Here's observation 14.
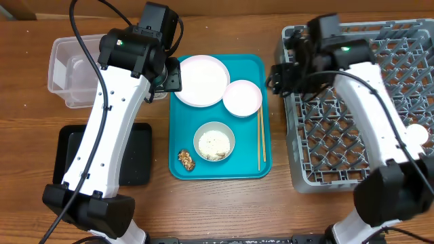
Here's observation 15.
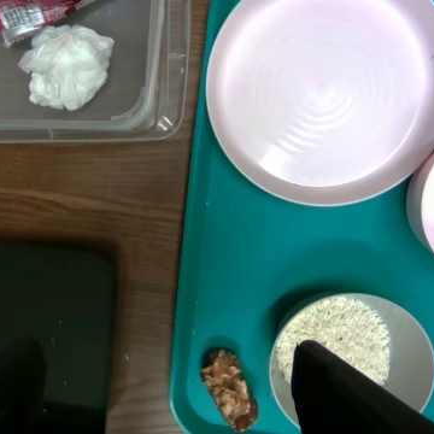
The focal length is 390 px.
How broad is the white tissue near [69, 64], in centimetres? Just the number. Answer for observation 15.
7.4
